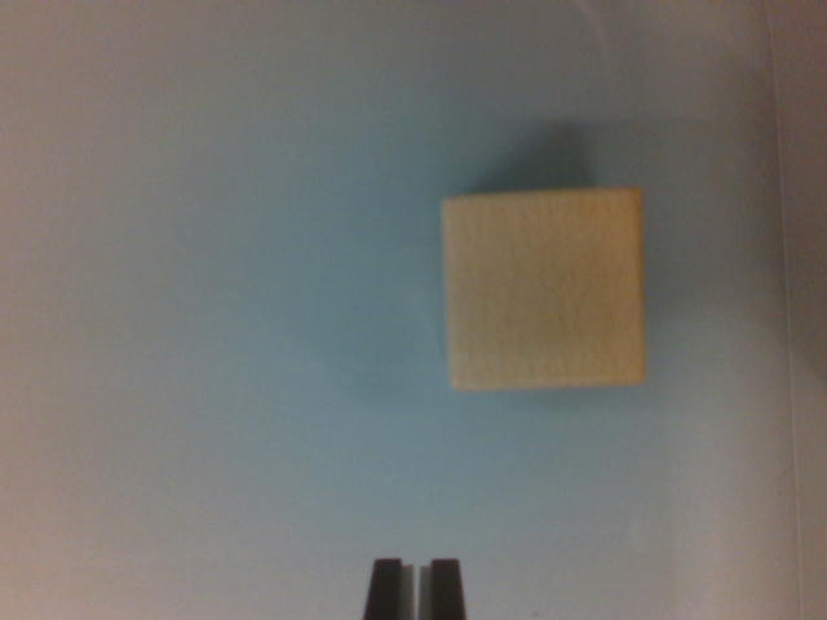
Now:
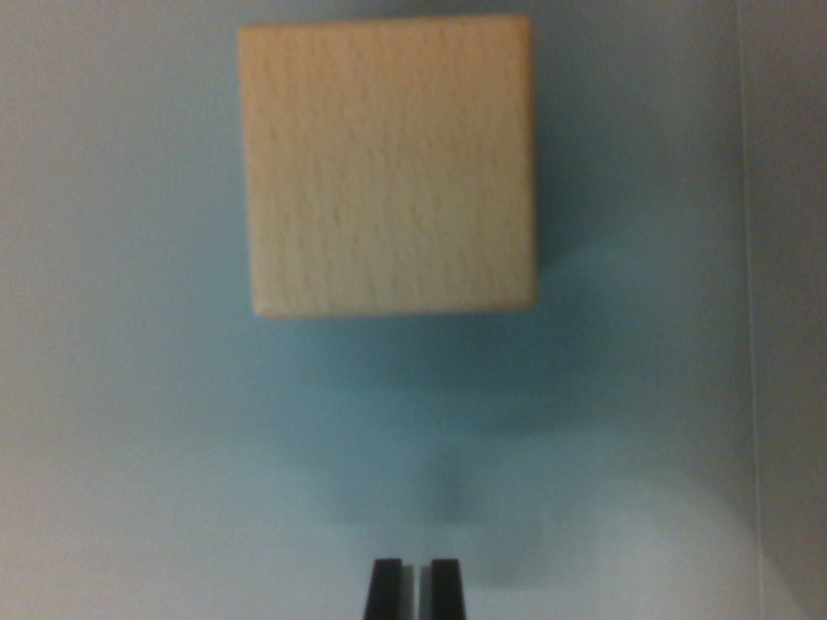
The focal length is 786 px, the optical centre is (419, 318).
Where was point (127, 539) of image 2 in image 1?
[323, 542]
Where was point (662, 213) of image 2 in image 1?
[721, 299]
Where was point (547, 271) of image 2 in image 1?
hidden
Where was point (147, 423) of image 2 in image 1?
[339, 456]
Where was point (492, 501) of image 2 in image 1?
[595, 515]
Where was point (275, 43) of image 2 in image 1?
[468, 209]
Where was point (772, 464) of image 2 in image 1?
[806, 486]
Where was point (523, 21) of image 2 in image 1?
[636, 192]
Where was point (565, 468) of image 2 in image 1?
[650, 489]
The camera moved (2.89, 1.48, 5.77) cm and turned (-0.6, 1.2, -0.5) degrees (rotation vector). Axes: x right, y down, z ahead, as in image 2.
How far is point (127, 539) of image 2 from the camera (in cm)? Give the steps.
Same point in image 1: (323, 542)
Lens distortion: small
Corrected for the turn = (323, 542) rotated by (0.6, -1.2, 0.5) degrees = (305, 533)
Parallax in x = 305 - 127 = 178 px
Pixels from centre = 305 - 419 = -114 px
Depth = (focal length * move right - pixels from centre * move ahead) / parallax = (786 * 2.89 - (-114) * 5.77) / 178 = (2271.54 - (-657.78)) / 178 = 2929.32 / 178 = 16.5 cm
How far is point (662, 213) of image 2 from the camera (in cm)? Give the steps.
Same point in image 1: (721, 299)
Lens distortion: small
Corrected for the turn = (721, 299) rotated by (0.6, -1.2, 0.5) degrees = (703, 293)
Parallax in y = 293 - 213 = 80 px
Pixels from centre = 293 - 318 = -25 px
Depth = (focal length * move down - pixels from centre * move ahead) / parallax = (786 * 1.48 - (-25) * 5.77) / 80 = (1163.28 - (-144.25)) / 80 = 1307.53 / 80 = 16.3 cm
